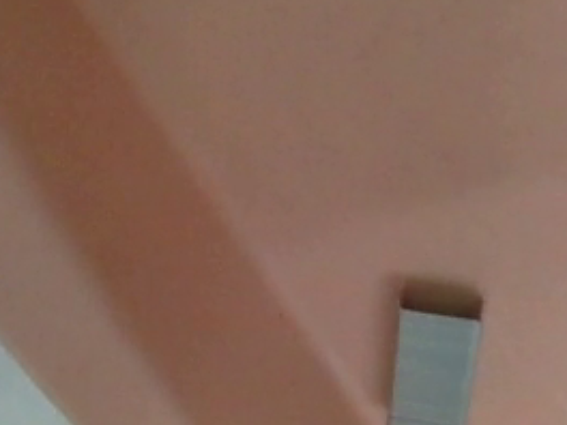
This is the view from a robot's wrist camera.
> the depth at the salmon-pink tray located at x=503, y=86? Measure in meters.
0.111 meters, roughly.
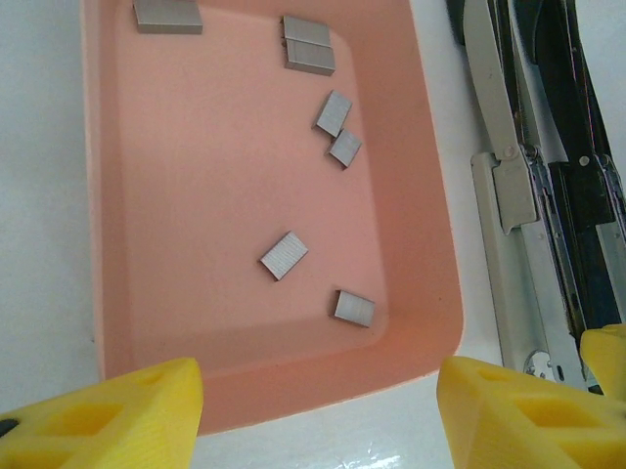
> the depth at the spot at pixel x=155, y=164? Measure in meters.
0.156 meters, roughly.
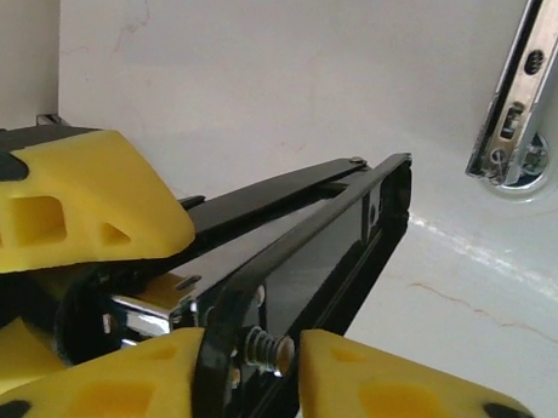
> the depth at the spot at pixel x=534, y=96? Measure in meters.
0.181 meters, roughly.
